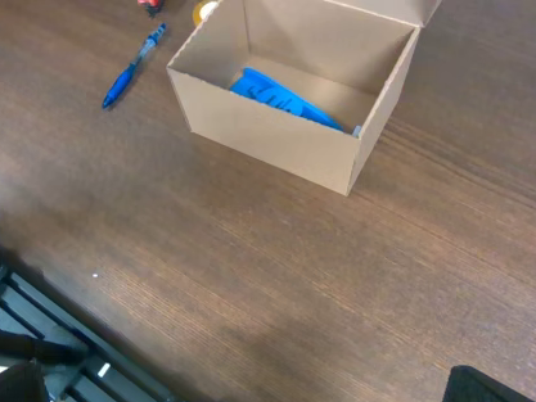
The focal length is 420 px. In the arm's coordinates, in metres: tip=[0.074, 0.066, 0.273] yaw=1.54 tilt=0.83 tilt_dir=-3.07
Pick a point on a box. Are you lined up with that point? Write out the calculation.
Box: pixel (332, 46)
Spot straight below the gripper: (283, 399)
Gap right in the image ≈ 0.062 m
Gap up in the image ≈ 0.349 m
Image right, in the arm's axes = (cos(yaw), sin(yaw)) = (cos(1.54), sin(1.54)) = (0.031, 1.000)
Image up, in the arm's axes = (-sin(yaw), cos(yaw)) = (-1.000, 0.031)
Move = gap right * image right + gap up * image up = 0.062 * (0.031, 1.000) + 0.349 * (-1.000, 0.031) = (-0.347, 0.073) m
Target = tip + move = (0.074, 0.066) + (-0.347, 0.073) = (-0.273, 0.139) m
Distance to move = sqrt((-0.347)^2 + 0.073^2) = 0.355 m
Lined up (within 0.02 m)? 0.355 >= 0.02, so no
